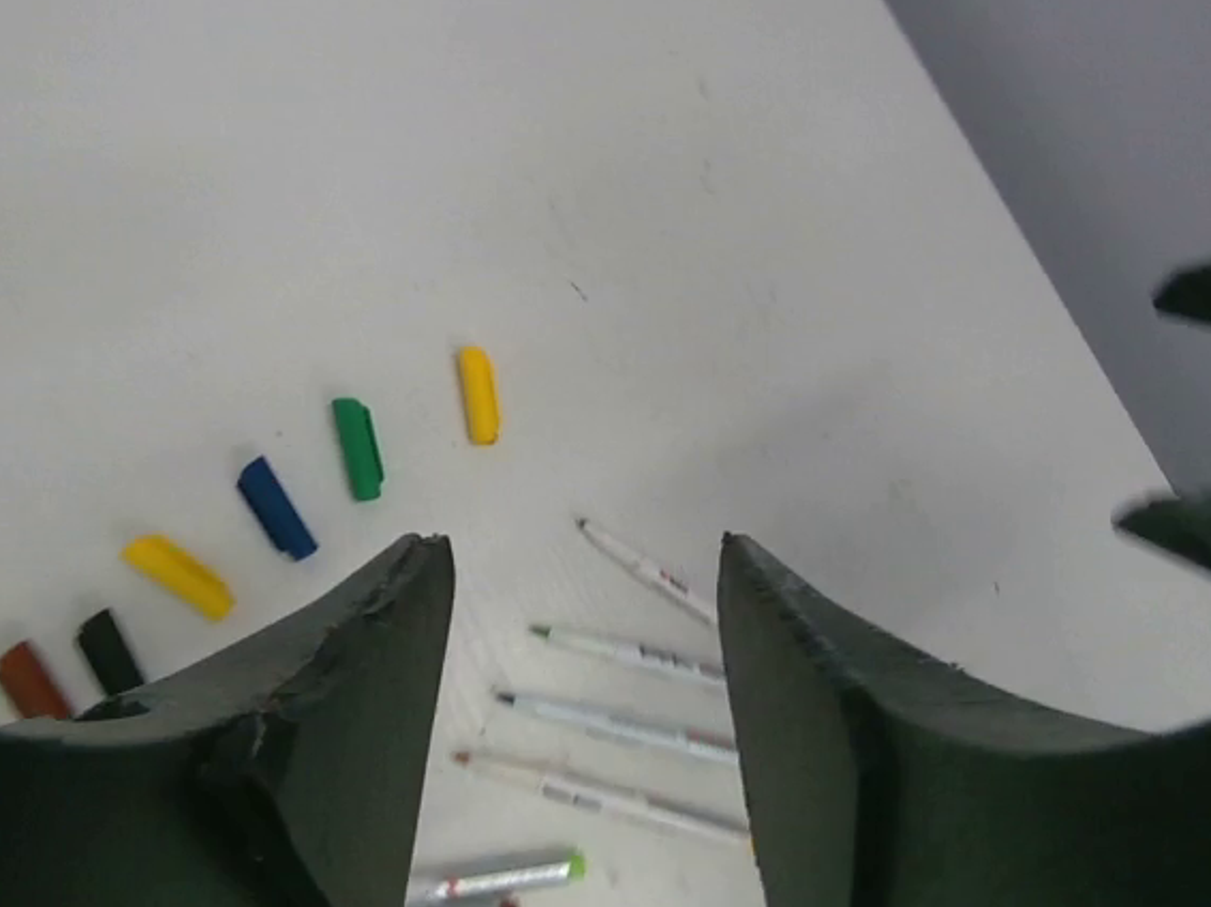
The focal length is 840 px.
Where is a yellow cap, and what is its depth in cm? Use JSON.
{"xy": [155, 557], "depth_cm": 30.6}
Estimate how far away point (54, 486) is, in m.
0.31
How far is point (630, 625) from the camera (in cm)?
36.6
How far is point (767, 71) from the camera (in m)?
0.49
